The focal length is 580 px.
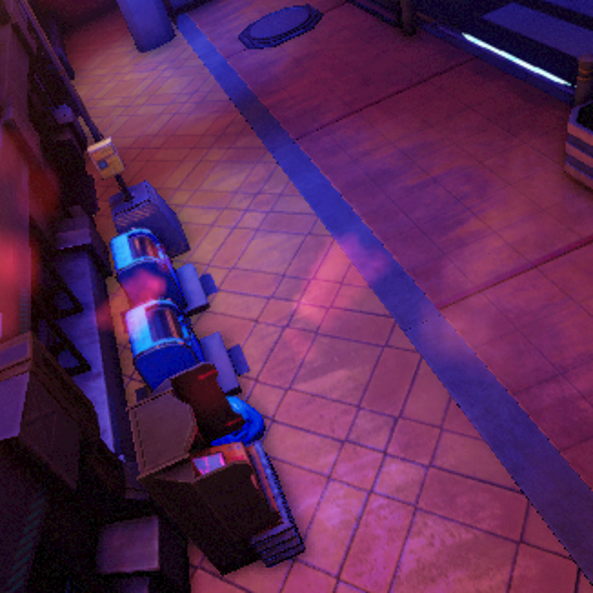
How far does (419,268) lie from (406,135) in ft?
10.5

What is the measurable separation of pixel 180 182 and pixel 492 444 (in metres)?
7.33

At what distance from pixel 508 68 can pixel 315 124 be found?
3.39 meters

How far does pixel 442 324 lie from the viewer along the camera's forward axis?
23.3 feet

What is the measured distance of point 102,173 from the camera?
824 cm

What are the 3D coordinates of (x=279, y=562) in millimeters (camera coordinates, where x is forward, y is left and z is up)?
(5518, 190, -2508)

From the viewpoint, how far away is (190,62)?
48.8ft

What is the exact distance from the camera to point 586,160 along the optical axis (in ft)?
25.7

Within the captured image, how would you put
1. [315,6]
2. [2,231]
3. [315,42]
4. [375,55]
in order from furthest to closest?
[315,6] > [315,42] > [375,55] > [2,231]

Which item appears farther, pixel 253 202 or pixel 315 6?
pixel 315 6

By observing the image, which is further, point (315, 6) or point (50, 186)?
point (315, 6)

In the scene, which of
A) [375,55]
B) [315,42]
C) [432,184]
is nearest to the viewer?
[432,184]

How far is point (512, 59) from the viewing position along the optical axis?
10.9 m

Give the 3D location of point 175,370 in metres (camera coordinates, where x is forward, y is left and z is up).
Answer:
(6.58, 1.42, -0.85)

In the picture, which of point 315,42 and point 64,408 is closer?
point 64,408

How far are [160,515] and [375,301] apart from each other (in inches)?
148

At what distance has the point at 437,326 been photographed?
279 inches

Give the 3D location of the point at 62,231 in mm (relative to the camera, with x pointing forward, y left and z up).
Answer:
(9084, 3838, 1060)

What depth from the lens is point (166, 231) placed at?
9.05 m

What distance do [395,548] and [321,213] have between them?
512cm

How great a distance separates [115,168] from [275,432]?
14.8 ft

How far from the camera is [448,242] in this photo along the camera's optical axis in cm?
804

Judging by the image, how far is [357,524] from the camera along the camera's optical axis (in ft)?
18.7
